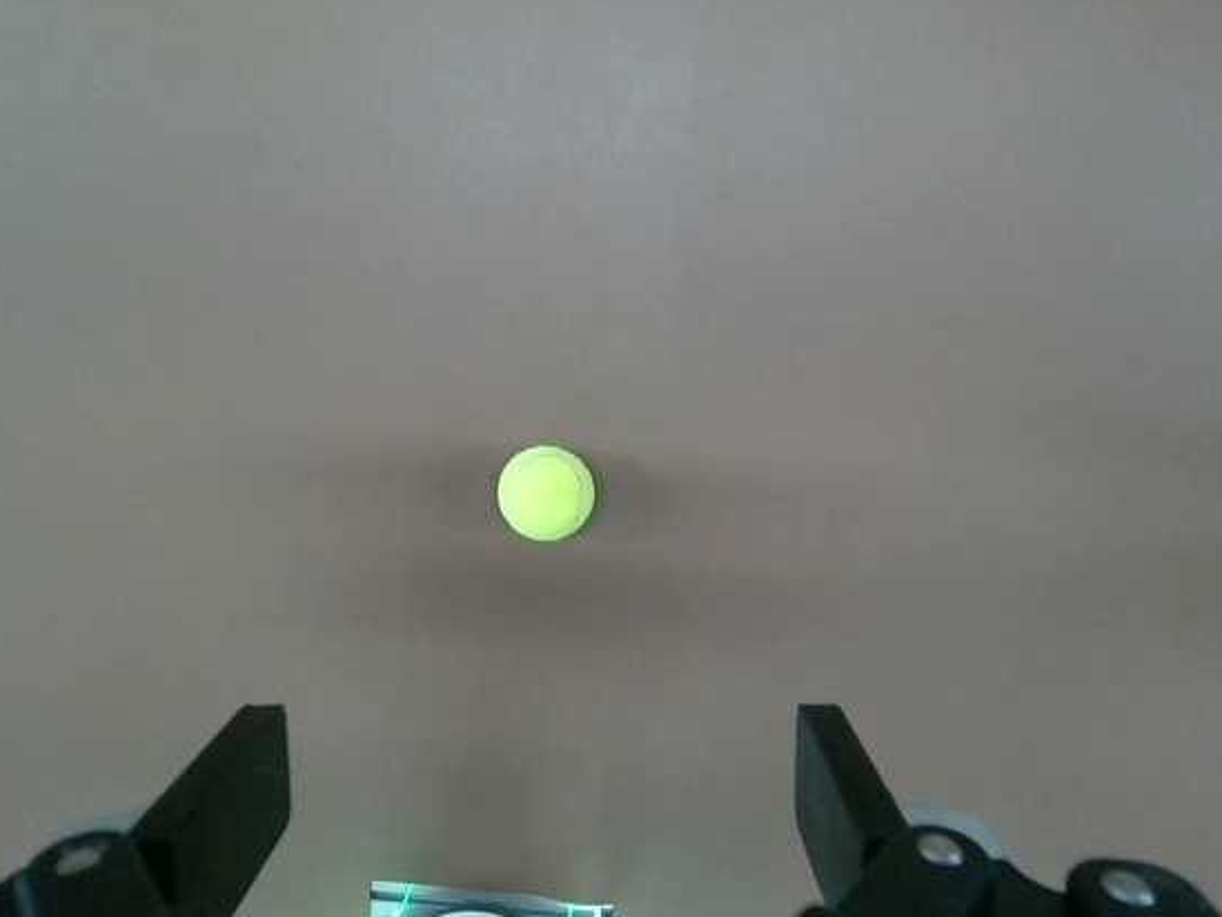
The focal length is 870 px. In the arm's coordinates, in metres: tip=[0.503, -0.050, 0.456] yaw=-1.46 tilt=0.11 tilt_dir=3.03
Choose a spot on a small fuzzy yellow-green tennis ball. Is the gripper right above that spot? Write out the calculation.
Small fuzzy yellow-green tennis ball: pixel (544, 484)
Spot straight below the gripper: (599, 358)
Error right in the image ≈ -0.037 m
Error up in the image ≈ -0.075 m
Image right, in the arm's axes = (cos(yaw), sin(yaw)) = (cos(-1.46), sin(-1.46)) = (0.111, -0.994)
Image up, in the arm's axes = (-sin(yaw), cos(yaw)) = (0.994, 0.111)
Move = error right × image right + error up × image up = -0.037 × (0.111, -0.994) + (-0.075) × (0.994, 0.111) = (-0.079, 0.028) m
New position = tip + move = (0.503, -0.050) + (-0.079, 0.028) = (0.424, -0.022) m
Distance to move = √((-0.079)² + 0.028²) = 0.084 m
Lined up (within 0.02 m)? 0.084 ≥ 0.02, so no
